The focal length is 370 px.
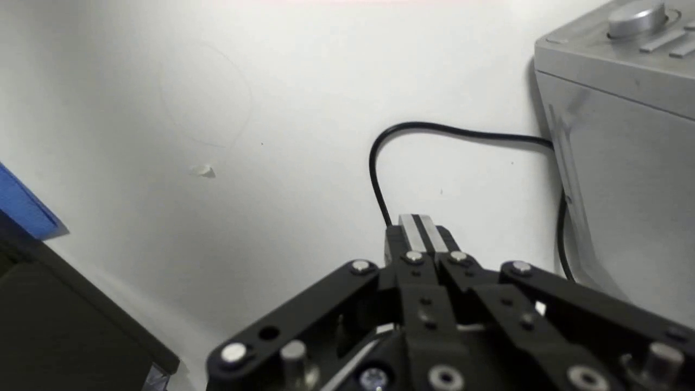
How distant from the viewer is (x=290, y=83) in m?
0.345

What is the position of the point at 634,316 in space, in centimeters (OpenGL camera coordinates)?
(7.7, -3.2, -9.7)

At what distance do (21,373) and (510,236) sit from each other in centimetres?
51.6

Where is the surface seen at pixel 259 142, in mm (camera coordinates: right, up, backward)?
(-82, 52, -369)

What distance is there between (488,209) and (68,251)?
473mm

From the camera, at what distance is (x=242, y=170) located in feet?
1.251

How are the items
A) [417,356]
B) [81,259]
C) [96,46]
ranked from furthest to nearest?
[81,259] > [96,46] > [417,356]

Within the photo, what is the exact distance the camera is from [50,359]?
0.363 meters

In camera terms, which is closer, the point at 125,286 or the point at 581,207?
the point at 581,207

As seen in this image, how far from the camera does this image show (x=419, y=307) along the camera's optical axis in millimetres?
92

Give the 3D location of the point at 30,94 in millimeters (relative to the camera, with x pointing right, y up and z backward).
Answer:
(-280, 90, -334)

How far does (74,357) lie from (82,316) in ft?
0.138

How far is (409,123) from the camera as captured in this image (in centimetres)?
36.8

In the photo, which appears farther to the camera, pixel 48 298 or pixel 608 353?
pixel 48 298

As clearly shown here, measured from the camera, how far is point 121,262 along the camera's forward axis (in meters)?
0.423

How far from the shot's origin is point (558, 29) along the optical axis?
12.57 inches

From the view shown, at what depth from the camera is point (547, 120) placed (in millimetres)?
363

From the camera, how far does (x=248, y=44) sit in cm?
32.7

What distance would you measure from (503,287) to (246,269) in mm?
377

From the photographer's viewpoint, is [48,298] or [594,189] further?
[48,298]

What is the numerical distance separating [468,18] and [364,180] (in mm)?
179

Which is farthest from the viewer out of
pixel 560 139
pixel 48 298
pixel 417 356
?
pixel 48 298
